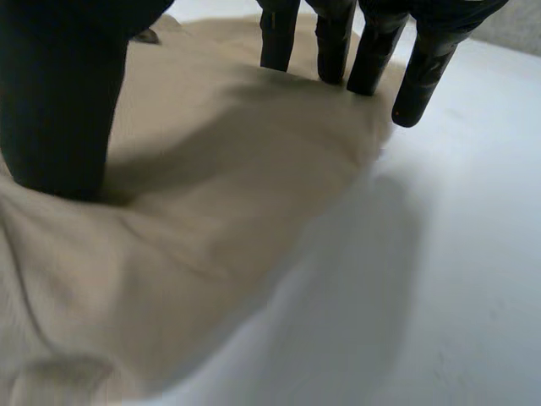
Point (x=456, y=143) appears at a camera distance of 29.8 cm.
Checking point (x=435, y=156) against point (x=478, y=392), the farther from the camera turns out to be point (x=435, y=156).
Relative to the camera, point (x=461, y=341) sits at a depth of 17.1 cm.
From the lens, point (x=460, y=75) is about 40.9 cm away.
The camera sees point (x=446, y=98) at a depth of 36.1 cm.
The segment joining point (x=478, y=392) and point (x=456, y=108) has a length of 28.4 cm.
The photo places point (x=456, y=108) at a depth of 34.5 cm.
